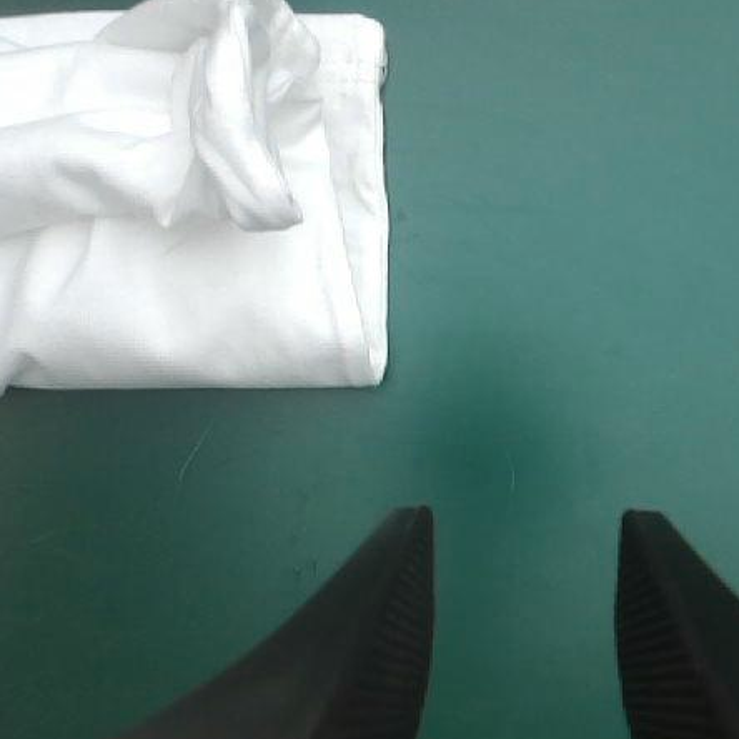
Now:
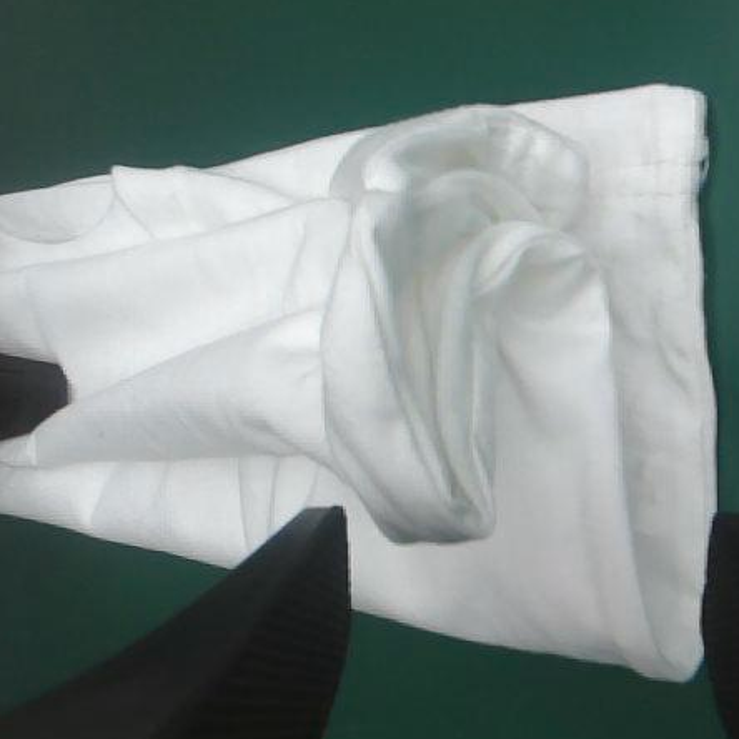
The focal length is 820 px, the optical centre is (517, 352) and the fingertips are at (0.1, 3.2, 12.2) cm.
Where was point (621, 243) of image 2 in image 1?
[330, 113]
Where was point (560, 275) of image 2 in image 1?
[304, 113]
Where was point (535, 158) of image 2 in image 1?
[291, 33]
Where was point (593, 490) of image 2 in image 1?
[326, 249]
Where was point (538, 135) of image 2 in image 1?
[295, 19]
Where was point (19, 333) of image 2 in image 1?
out of view
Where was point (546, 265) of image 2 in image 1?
[299, 101]
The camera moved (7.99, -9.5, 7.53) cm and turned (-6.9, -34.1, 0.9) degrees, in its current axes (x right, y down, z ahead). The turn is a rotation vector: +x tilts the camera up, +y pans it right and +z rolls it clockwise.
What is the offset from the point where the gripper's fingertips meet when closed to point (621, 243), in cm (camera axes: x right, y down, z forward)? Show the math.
Match in image 1: (330, 113)
Lens distortion: small
Corrected for the turn = (330, 113) rotated by (6.9, 34.1, -0.9) degrees = (834, -16)
Shift in y = -16 - 243 = -259 px
Pixels from centre = -16 - 352 = -368 px
Depth = (focal length * move down - pixels from centre * move ahead) / shift = (820 * (-9.5) - (-368) * 7.53) / (-259) = (-7790 - (-2771.04)) / (-259) = -5018.96 / (-259) = 19.4 cm
Right of the camera = (x - centre x) * depth / focal length = (621 - 517) * 19.4 / 820 = 2.5 cm
Down from the camera = (y - centre y) * depth / focal length = (243 - 352) * 19.4 / 820 = -2.6 cm
Offset = (right, down, depth) - fingertips = (2.5, -2.6, 19.4) - (0.1, 3.2, 12.2) = (2.4, -5.8, 7.2) cm
Between the fingers? no
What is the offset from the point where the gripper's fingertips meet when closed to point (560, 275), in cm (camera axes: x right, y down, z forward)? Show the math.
Match in image 1: (304, 113)
Lens distortion: small
Corrected for the turn = (304, 113) rotated by (6.9, 34.1, -0.9) degrees = (805, -10)
Shift in y = -10 - 275 = -285 px
Pixels from centre = -10 - 352 = -362 px
Depth = (focal length * move down - pixels from centre * move ahead) / shift = (820 * (-9.5) - (-362) * 7.53) / (-285) = (-7790 - (-2725.86)) / (-285) = -5064.14 / (-285) = 17.8 cm
Right of the camera = (x - centre x) * depth / focal length = (560 - 517) * 17.8 / 820 = 0.9 cm
Down from the camera = (y - centre y) * depth / focal length = (275 - 352) * 17.8 / 820 = -1.7 cm
Offset = (right, down, depth) - fingertips = (0.9, -1.7, 17.8) - (0.1, 3.2, 12.2) = (0.8, -4.9, 5.6) cm
Between the fingers? no
